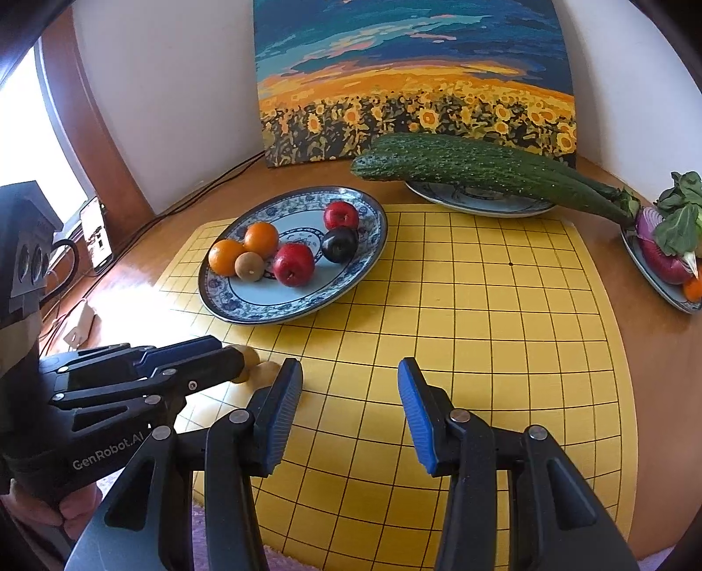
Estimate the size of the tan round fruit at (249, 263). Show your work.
Real size ≈ 2.4 cm
Edges: (249, 251), (249, 282)
Apparent size = 282 − 251 = 31 px
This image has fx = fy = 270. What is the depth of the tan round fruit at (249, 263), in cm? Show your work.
Depth = focal length × real size / apparent size = 270 × 2.4 / 31 = 20.9 cm
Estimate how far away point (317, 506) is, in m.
0.106
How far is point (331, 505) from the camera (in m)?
0.106
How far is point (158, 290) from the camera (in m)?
0.258
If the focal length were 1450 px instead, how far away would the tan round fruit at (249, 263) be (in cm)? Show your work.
Depth = focal length × real size / apparent size = 1450 × 2.4 / 31 = 112.3 cm
